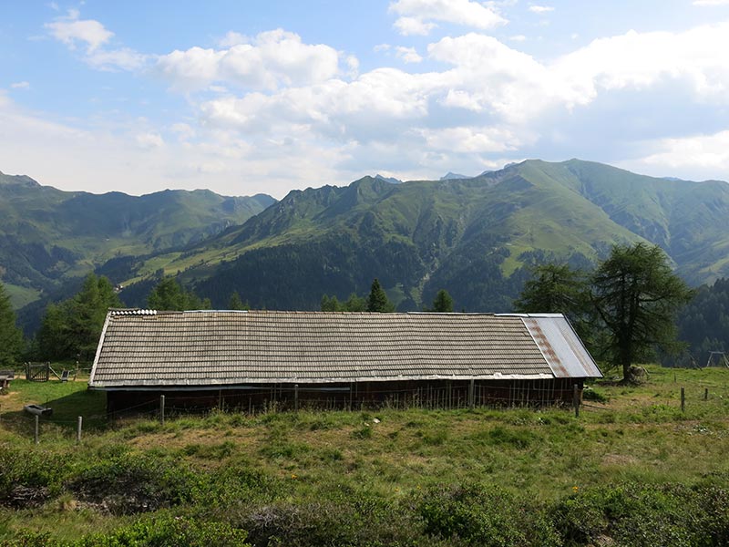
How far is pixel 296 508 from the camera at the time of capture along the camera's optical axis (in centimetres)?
877

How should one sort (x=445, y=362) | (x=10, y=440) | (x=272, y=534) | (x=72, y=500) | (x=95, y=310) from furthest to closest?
(x=95, y=310) > (x=445, y=362) > (x=10, y=440) > (x=72, y=500) > (x=272, y=534)

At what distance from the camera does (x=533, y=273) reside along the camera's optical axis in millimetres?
52312

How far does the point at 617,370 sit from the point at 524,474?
129 ft

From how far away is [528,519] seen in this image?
29.5ft

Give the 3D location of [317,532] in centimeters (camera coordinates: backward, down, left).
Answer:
(-802, 451, 82)

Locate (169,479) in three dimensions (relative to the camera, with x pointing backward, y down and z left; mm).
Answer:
(-10828, 4820, 4585)

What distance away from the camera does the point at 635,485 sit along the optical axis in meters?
11.1

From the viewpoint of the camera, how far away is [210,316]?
993 inches

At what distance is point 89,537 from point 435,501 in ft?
20.5

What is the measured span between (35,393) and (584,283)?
47643 mm

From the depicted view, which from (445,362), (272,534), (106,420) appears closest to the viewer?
(272,534)

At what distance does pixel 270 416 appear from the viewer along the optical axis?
19.2 metres

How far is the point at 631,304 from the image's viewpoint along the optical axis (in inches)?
1615

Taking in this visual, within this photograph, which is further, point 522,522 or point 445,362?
point 445,362

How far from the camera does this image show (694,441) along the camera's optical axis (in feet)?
55.2

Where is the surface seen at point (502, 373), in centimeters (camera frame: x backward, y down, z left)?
(-2438, 527, -729)

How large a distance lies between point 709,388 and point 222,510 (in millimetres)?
35249

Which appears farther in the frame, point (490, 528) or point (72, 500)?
point (72, 500)

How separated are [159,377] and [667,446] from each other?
20.4 meters

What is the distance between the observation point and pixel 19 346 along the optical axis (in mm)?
67750

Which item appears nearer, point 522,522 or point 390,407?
point 522,522

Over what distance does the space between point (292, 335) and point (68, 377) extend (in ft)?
65.5
